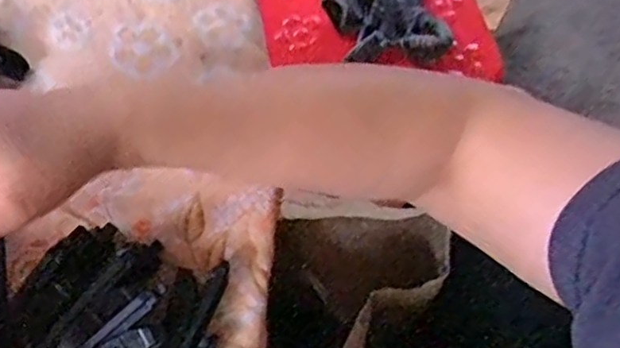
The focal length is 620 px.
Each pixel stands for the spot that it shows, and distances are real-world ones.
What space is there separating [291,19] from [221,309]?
20.31 inches

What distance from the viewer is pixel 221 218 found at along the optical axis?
340mm

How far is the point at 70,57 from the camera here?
372mm

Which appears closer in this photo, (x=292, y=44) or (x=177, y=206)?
(x=177, y=206)

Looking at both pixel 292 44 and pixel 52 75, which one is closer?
pixel 52 75

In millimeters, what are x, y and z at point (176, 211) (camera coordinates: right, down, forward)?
(-75, 21, 337)

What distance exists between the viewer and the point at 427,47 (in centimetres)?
73.3

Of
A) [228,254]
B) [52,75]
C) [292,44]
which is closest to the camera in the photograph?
[228,254]

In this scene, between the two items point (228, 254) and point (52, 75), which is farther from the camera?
point (52, 75)

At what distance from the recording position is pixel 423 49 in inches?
28.95

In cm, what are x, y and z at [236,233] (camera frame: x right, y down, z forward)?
(-4.1, 3.3, 33.7)

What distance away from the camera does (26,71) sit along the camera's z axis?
36.4 cm

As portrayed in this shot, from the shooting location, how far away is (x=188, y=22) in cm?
39.2

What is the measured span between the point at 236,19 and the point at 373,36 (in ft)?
1.177

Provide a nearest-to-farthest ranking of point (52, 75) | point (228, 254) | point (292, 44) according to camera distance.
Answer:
point (228, 254)
point (52, 75)
point (292, 44)

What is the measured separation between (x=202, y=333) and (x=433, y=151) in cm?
16.0

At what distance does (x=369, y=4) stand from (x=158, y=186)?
45.3cm

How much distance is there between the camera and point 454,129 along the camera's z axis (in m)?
0.351

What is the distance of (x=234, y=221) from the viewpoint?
13.37 inches

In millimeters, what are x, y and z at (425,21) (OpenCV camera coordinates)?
(122, -166, 748)

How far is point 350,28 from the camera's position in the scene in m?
0.740

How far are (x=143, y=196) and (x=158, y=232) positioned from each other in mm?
25

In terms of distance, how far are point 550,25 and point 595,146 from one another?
103.5 centimetres
